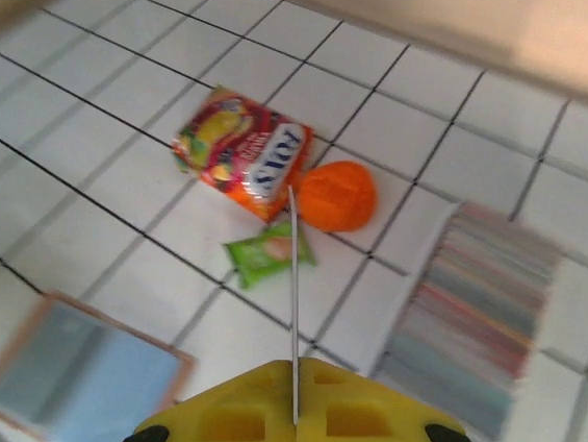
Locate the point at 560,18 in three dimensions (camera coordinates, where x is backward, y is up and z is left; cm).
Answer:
(-46.1, 22.3, -29.3)

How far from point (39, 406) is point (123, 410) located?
0.228 ft

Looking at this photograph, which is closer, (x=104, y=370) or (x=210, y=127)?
(x=104, y=370)

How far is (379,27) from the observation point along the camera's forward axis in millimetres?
562

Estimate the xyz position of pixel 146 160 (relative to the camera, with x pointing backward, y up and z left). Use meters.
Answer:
(-0.454, 0.068, 0.165)

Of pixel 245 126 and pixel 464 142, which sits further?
pixel 464 142

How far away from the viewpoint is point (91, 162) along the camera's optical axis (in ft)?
1.49

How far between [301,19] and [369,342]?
45.0cm

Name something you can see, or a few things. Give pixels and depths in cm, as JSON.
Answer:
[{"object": "credit cards", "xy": [482, 310], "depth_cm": 30.1}, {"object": "small green packet", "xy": [269, 252], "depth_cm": 37.4}, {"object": "red snack packet", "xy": [243, 153], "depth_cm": 39.9}, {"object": "holder", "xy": [86, 377], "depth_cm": 32.7}, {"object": "orange packet", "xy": [336, 195], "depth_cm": 36.5}]

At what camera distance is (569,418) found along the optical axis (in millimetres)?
313

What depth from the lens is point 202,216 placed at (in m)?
0.41

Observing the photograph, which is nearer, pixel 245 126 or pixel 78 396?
pixel 78 396

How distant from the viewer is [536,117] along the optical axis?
47.3 centimetres

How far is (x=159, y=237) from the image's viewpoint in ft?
1.32

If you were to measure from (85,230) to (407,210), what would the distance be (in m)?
0.33

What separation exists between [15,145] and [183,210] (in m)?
0.23

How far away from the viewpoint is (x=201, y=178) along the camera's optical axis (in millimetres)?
405

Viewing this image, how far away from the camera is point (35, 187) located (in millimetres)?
439
